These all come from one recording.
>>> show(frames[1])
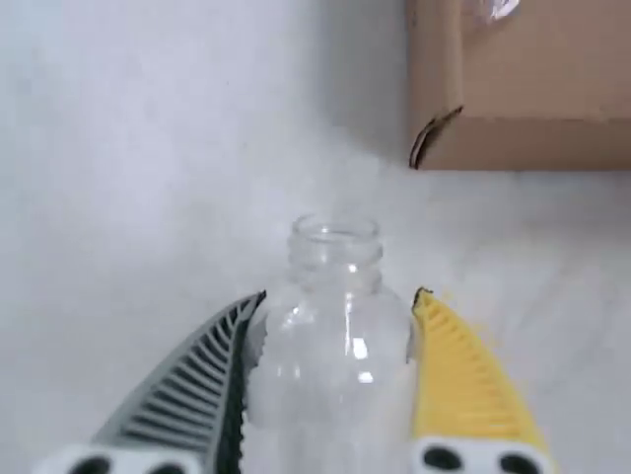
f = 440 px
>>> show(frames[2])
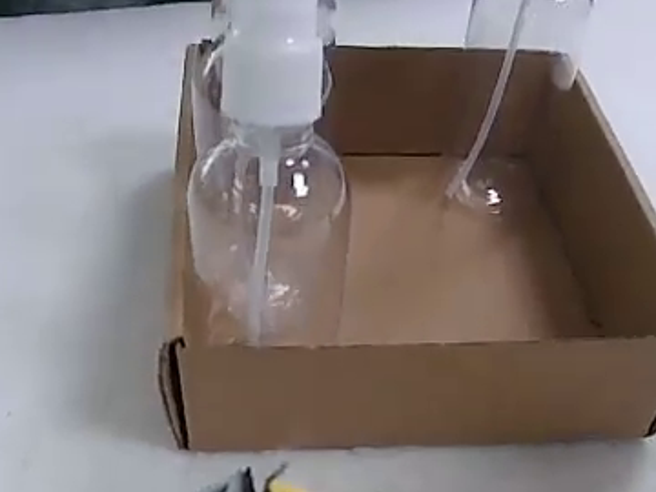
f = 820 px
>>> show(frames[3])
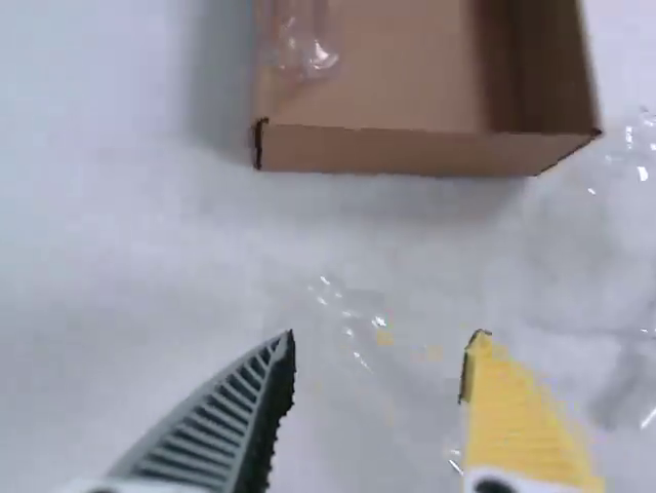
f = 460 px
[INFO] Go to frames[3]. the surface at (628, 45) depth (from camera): 279mm
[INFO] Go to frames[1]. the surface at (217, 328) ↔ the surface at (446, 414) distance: 54mm
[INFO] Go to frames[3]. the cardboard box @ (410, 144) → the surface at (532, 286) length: 98mm
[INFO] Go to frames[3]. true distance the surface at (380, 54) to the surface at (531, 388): 203mm
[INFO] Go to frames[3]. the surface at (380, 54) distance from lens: 249mm
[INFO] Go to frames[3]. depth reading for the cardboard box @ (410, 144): 201mm
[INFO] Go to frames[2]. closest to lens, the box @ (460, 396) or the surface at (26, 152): the box @ (460, 396)
